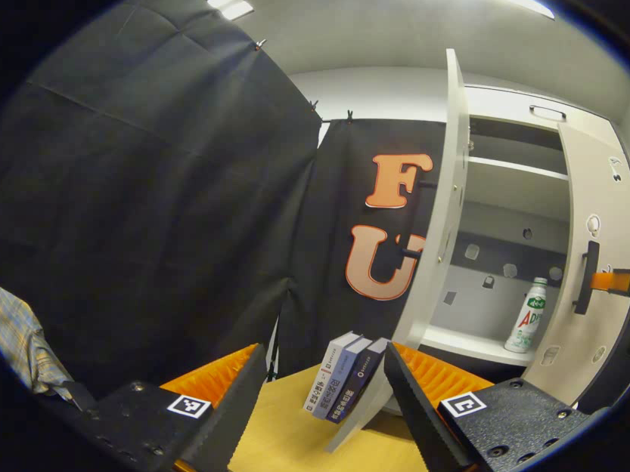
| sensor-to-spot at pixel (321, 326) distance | 100.0 centimetres |
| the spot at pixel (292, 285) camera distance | 102.2 centimetres |
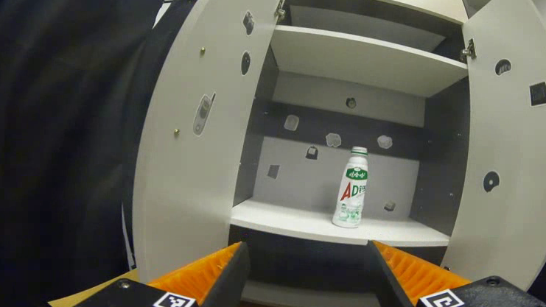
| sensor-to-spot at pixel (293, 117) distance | 71.3 centimetres |
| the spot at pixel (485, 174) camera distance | 29.8 centimetres |
